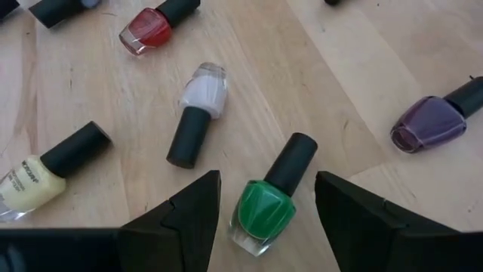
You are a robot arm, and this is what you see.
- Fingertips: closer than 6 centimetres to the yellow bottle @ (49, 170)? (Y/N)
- N
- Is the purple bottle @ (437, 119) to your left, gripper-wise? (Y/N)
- N
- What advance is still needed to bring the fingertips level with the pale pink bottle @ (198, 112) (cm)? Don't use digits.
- three centimetres
